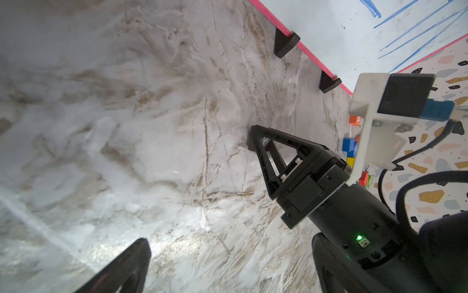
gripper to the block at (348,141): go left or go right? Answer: right
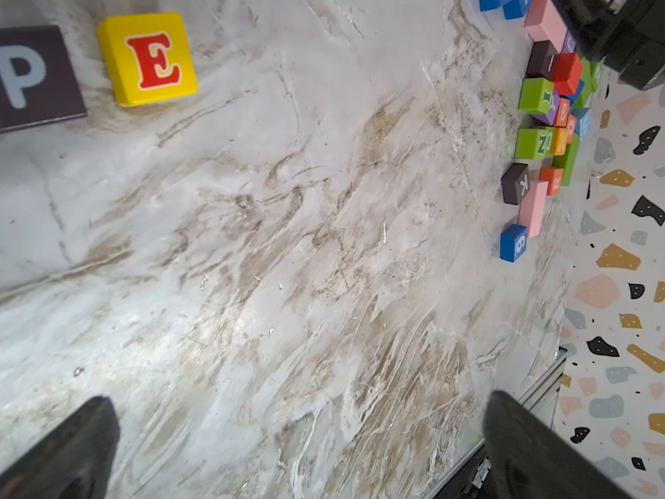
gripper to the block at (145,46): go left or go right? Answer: left
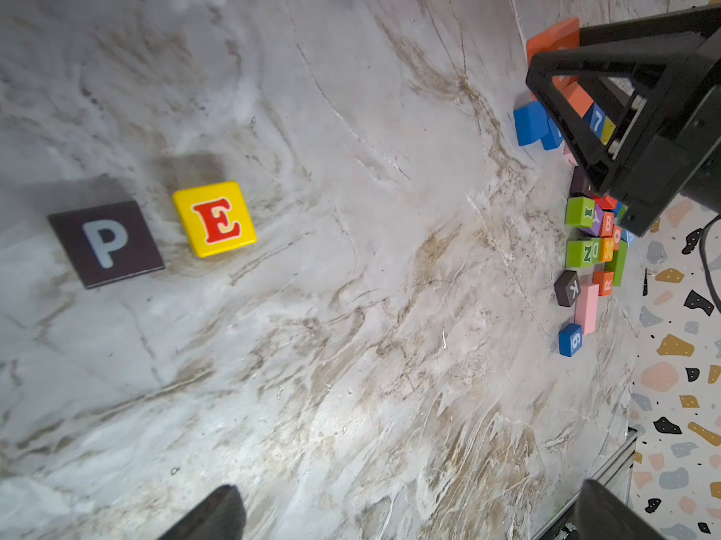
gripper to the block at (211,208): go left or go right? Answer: left
